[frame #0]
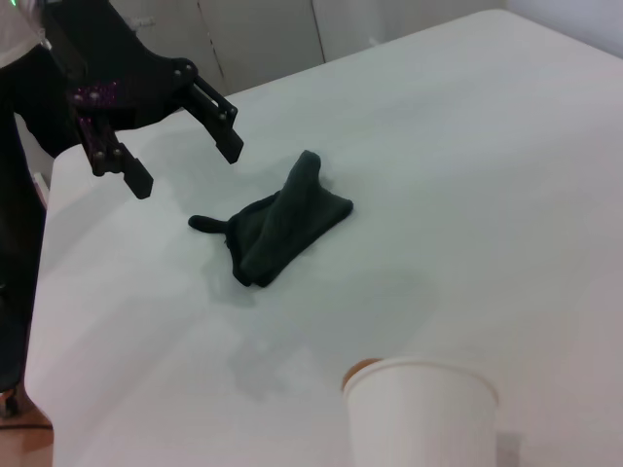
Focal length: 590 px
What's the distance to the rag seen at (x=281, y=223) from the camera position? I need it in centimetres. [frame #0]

45.8 cm

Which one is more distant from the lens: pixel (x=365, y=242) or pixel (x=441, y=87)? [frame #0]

pixel (x=441, y=87)

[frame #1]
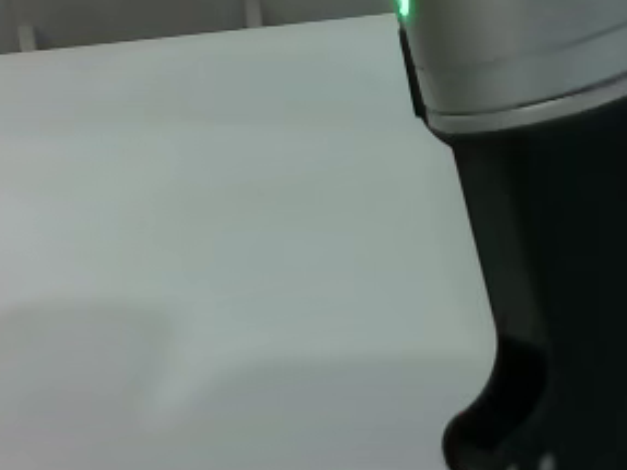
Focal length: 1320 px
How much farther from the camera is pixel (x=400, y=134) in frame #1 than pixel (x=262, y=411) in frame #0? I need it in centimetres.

27.7 cm

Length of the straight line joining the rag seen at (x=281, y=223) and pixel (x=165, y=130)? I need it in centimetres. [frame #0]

29.6 cm

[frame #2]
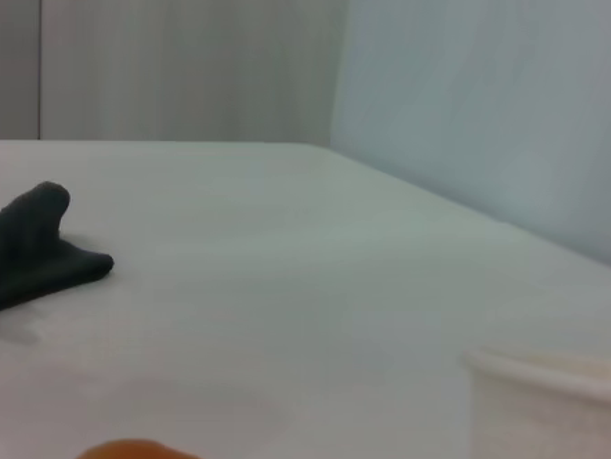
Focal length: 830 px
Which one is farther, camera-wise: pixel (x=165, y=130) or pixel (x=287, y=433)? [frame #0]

pixel (x=165, y=130)

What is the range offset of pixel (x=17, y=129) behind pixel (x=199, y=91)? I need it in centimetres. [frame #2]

38.9 cm

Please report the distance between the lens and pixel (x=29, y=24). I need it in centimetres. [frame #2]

143.3 cm

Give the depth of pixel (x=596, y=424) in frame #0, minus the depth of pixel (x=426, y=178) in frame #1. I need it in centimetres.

-29.5 cm

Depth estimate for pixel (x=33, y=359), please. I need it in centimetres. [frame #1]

51.1 cm

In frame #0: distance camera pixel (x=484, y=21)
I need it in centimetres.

72.0 cm

